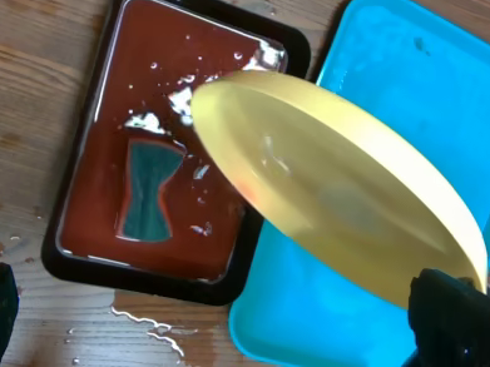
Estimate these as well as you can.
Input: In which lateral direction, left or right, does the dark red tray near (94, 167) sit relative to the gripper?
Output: left
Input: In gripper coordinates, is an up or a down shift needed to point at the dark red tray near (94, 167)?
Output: down
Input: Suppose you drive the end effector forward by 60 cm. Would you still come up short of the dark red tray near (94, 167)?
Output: no
